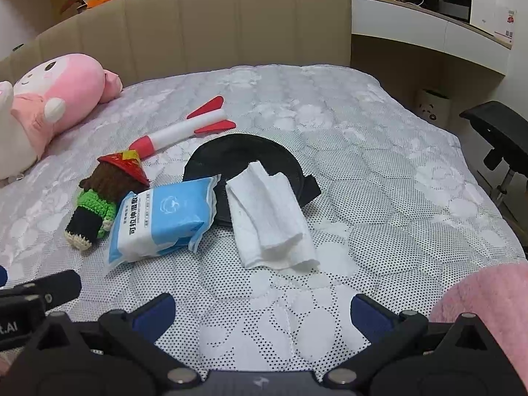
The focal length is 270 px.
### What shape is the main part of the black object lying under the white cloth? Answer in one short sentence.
It is round.

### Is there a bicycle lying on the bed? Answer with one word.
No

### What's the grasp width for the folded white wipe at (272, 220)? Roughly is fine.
6 cm

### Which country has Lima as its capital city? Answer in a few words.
Peru

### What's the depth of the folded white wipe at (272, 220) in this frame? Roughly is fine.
23 cm

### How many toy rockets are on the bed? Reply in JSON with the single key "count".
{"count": 1}

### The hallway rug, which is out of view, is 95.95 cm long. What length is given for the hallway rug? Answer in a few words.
95.95 cm

